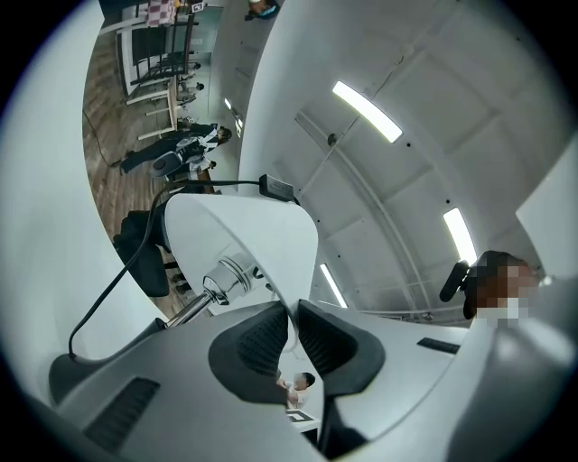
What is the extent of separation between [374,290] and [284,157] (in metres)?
4.36

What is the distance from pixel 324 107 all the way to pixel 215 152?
13.675 feet

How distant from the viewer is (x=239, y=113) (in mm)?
3969

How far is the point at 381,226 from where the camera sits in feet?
7.42

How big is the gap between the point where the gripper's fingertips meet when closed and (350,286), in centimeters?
378.3

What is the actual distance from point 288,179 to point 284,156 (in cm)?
71.2

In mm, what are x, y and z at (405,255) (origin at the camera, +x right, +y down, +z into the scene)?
(2073, 422, 2036)

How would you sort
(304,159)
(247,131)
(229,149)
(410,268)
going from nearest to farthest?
(410,268) < (247,131) < (304,159) < (229,149)

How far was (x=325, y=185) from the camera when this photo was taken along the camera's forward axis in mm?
3084

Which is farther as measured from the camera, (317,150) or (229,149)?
(229,149)

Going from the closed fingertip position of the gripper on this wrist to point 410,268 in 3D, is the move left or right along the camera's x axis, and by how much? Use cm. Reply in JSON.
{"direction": "right", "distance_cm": 218.3}

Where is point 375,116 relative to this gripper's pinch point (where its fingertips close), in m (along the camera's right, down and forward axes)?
(0.986, -1.435, 1.067)

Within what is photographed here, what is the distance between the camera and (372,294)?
282.9cm

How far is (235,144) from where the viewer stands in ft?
15.70

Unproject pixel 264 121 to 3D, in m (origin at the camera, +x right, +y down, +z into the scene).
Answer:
(-0.627, -2.552, 2.583)

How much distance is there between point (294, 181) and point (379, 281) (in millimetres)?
3429

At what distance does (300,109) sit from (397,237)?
3498 millimetres

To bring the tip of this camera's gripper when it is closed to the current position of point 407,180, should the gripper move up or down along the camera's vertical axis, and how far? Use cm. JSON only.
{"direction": "up", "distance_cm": 90.8}

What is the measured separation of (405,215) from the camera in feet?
6.35

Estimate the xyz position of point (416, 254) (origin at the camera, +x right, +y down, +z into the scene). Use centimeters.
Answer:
(221.2, 38.0, 190.0)

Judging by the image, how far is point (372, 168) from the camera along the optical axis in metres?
2.15

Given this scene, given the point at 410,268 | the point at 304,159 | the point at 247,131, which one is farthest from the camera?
the point at 304,159

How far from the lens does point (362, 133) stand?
79.00 inches

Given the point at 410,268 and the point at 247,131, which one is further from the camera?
the point at 247,131

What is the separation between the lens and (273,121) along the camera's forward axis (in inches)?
105.36

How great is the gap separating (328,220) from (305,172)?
1.40m

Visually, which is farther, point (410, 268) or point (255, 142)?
point (255, 142)
